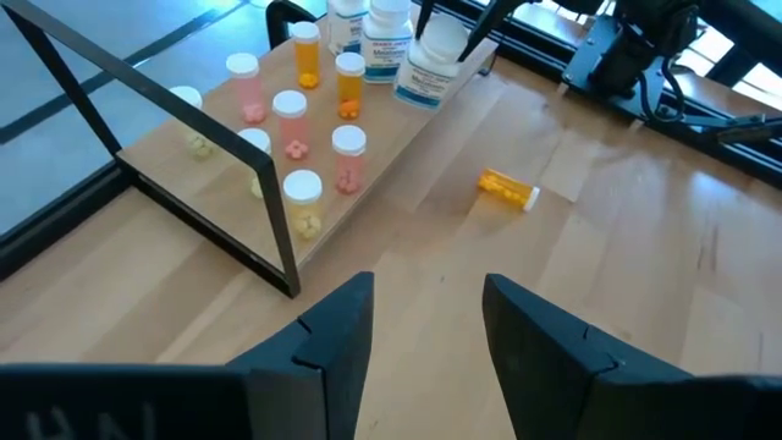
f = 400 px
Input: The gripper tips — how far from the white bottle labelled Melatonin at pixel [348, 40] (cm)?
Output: roughly 39.3 cm
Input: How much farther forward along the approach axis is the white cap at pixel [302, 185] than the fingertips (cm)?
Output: roughly 18.0 cm
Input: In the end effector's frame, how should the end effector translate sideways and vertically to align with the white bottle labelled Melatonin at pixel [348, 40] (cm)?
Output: 6.1 cm to the left and 9.6 cm up
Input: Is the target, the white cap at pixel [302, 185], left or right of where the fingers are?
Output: left
